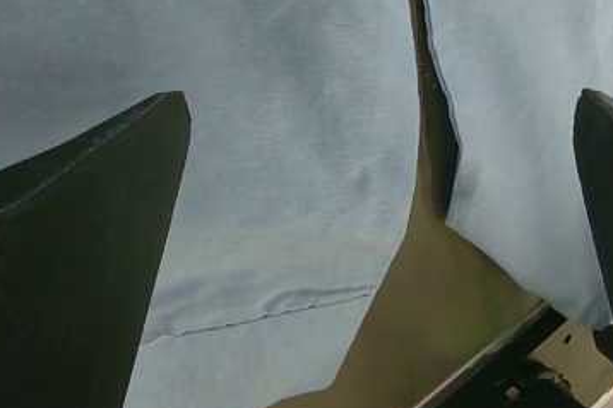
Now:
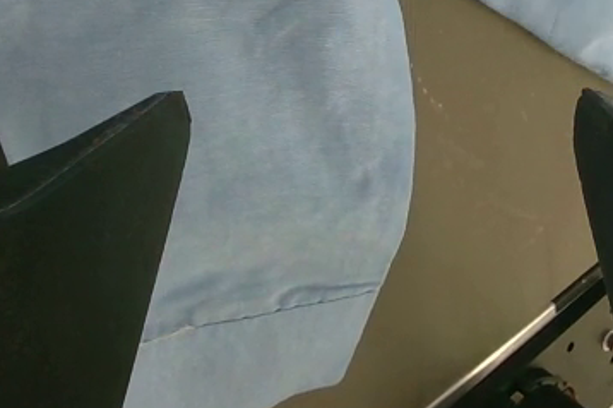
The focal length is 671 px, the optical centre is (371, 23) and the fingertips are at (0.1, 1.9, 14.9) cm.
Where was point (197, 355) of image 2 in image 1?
[176, 366]
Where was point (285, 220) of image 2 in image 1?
[274, 221]
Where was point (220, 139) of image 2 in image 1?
[201, 134]
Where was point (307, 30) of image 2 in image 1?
[301, 11]
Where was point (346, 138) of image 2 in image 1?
[344, 131]
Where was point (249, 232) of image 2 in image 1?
[234, 234]
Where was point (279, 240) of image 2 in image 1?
[268, 243]
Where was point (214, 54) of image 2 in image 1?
[195, 38]
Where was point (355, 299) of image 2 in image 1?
[348, 303]
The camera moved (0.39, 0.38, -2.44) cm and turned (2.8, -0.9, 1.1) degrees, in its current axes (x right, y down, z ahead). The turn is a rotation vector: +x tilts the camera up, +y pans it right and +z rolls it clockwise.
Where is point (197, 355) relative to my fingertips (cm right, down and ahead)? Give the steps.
Match in image 1: (176, 366)
Lens distortion: small
Corrected for the turn = (176, 366) rotated by (-2.8, 0.9, -1.1) degrees = (189, 411)
Shift in y = 411 - 355 = 56 px
Pixels from centre = 411 - 23 = 388 px
Depth = (focal length * move down - pixels from centre * move ahead) / shift = (671 * 0.38 - 388 * (-2.44)) / 56 = (254.98 - (-946.72)) / 56 = 1201.7 / 56 = 21.5 cm
Right of the camera = (x - centre x) * depth / focal length = (197 - 371) * 21.5 / 671 = -5.6 cm
Down from the camera = (y - centre y) * depth / focal length = (355 - 23) * 21.5 / 671 = 10.6 cm
From the fingertips = (right, down, depth) - fingertips = (-5.6, 10.6, 21.5) - (0.1, 1.9, 14.9) = (-5.7, 8.7, 6.6) cm
Would the fingertips close on that exact spot? no
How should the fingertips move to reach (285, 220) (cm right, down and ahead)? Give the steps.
Match in image 1: (274, 221)
Lens distortion: small
Corrected for the turn = (274, 221) rotated by (-2.8, 0.9, -1.1) degrees = (287, 258)
Shift in y = 258 - 220 = 38 px
Pixels from centre = 258 - 23 = 235 px
Depth = (focal length * move down - pixels from centre * move ahead) / shift = (671 * 0.38 - 235 * (-2.44)) / 38 = (254.98 - (-573.4)) / 38 = 828.38 / 38 = 21.8 cm
Right of the camera = (x - centre x) * depth / focal length = (285 - 371) * 21.8 / 671 = -2.8 cm
Down from the camera = (y - centre y) * depth / focal length = (220 - 23) * 21.8 / 671 = 6.4 cm
From the fingertips = (right, down, depth) - fingertips = (-2.8, 6.4, 21.8) - (0.1, 1.9, 14.9) = (-2.9, 4.5, 6.9) cm
Would the fingertips close on that exact spot? no
